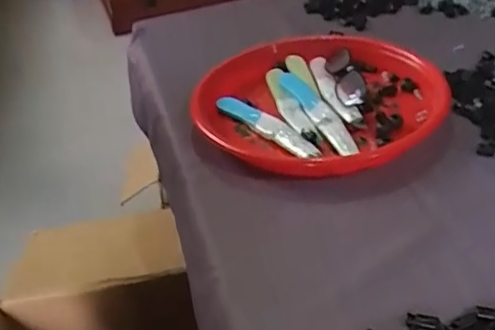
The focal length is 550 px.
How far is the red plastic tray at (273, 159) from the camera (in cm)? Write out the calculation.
Edges: (190, 117), (450, 89)
Real size ≈ 27.2 cm
Size in the image = √((450 - 190)² + (117 - 89)²) = 262 px
Depth = focal length · real size / size in the image = 550 · 27.2 / 262 = 57.1 cm
